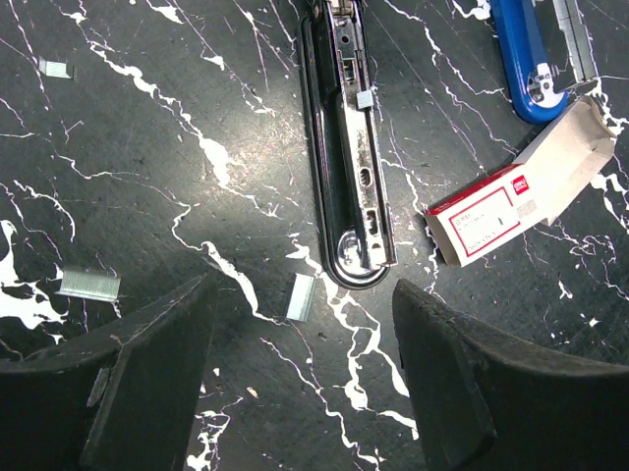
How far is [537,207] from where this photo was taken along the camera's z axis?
0.237 meters

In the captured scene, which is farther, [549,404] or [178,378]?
[178,378]

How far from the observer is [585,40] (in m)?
0.217

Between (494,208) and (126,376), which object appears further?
(494,208)

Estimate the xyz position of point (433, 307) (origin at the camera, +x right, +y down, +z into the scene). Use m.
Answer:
(0.035, 0.019, 0.107)

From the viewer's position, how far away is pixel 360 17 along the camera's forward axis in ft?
0.641

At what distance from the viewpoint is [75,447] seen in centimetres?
6.5

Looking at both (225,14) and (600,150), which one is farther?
(600,150)

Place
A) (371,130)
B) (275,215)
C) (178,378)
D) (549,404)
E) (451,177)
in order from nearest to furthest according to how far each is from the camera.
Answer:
(549,404) → (178,378) → (371,130) → (275,215) → (451,177)

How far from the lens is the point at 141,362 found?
84 mm

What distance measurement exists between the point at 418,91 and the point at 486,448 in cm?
21.1

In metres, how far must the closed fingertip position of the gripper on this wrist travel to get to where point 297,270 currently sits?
0.075

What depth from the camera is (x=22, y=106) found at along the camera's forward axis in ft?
0.629

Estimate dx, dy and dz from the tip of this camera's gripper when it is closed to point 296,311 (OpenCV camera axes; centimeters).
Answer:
(-0.5, 2.4, 7.6)

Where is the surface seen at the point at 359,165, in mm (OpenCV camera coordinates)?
(27, -38, 199)

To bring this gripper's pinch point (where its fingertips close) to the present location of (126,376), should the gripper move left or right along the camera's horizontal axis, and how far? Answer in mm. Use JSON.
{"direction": "left", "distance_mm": 34}

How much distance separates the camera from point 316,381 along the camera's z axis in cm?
23.0

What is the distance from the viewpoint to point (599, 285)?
26.9 cm

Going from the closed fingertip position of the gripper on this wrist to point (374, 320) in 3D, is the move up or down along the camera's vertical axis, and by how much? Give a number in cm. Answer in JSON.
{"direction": "down", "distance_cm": 3.1}

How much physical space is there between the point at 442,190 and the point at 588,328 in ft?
0.490

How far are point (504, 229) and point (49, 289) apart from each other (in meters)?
0.258

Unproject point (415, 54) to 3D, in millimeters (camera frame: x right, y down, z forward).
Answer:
(66, -112, 233)

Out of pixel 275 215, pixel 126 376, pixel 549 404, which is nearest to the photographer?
pixel 549 404

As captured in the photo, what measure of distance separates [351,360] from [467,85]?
186 mm

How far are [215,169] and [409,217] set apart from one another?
0.119 metres

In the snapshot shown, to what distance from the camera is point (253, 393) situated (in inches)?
8.77

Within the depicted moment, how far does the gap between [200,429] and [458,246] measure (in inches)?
7.15
